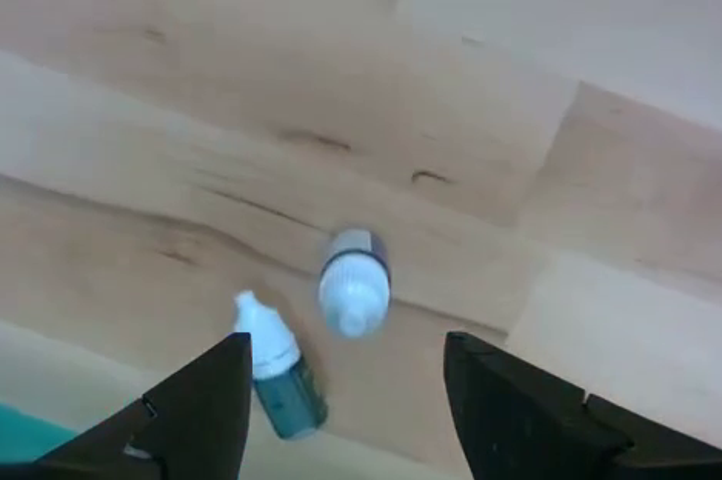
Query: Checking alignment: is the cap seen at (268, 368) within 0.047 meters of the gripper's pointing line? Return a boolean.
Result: True
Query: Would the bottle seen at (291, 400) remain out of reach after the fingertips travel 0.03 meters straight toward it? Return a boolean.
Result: True
